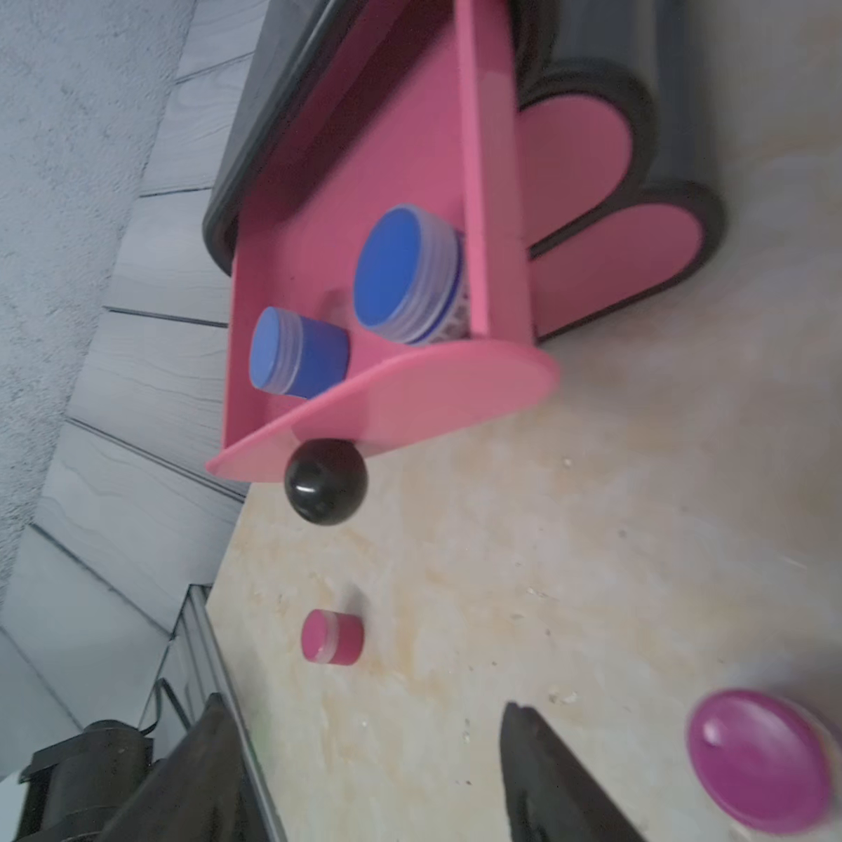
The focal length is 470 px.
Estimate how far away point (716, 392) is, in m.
0.192
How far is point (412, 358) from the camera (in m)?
0.101
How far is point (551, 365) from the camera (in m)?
0.103
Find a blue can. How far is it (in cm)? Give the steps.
Location: (303, 349)
Endpoints: (251, 345), (347, 365)
Apparent size = √((347 - 251)² + (365 - 345)²) = 98 px
True size ≈ 3.9 cm
Distance = focal length × true size / apparent size = 470 × 3.9 / 98 = 18.7 cm
